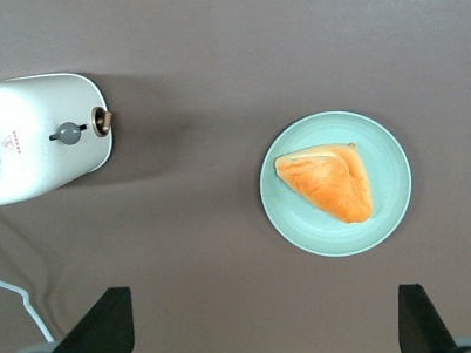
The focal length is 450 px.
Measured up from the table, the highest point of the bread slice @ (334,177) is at 41 mm.
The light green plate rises 20 mm from the table.
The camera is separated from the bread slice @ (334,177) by 578 mm.
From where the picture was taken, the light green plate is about 616 mm away.
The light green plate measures 199 mm across.
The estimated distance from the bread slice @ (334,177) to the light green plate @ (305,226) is 89 mm.
